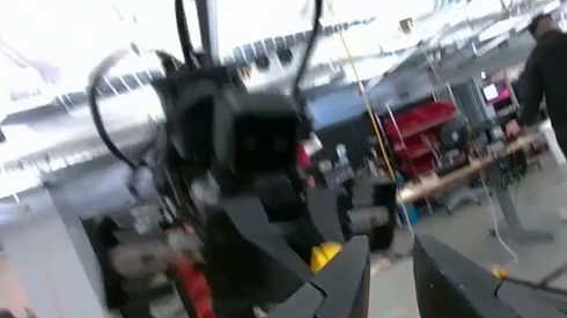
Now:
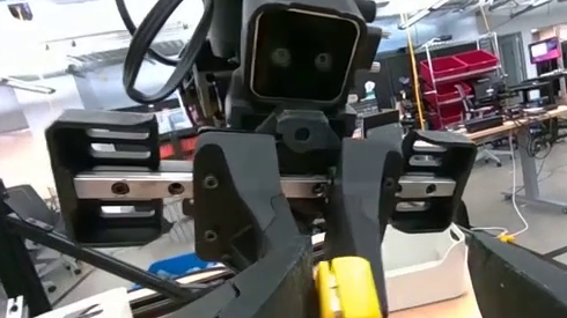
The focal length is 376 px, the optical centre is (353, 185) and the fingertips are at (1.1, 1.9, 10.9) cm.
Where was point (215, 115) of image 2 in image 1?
[188, 202]
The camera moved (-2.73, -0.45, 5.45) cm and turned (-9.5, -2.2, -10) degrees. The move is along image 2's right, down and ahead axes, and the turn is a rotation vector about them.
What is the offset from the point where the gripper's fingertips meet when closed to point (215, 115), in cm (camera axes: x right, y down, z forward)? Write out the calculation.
In image 1: (188, 202)
Lens distortion: small
Without the rotation = (188, 202) rotated by (9.5, 2.2, 10) degrees = (208, 112)
Parallax in x = 208 − 215 = -7 px, too small to triangulate
Depth ≈ 27.2 cm
Right of the camera = (x − centre x) × depth / focal length = (215 − 353) × 27.2 / 376 = -10.0 cm
Down from the camera = (y − centre y) × depth / focal length = (115 − 185) × 27.2 / 376 = -5.1 cm
Offset = (right, down, depth) − fingertips = (-10.0, -5.1, 27.2) − (1.1, 1.9, 10.9) = (-11.1, -7.0, 16.3) cm
Would closing now pinch that exact spot? no
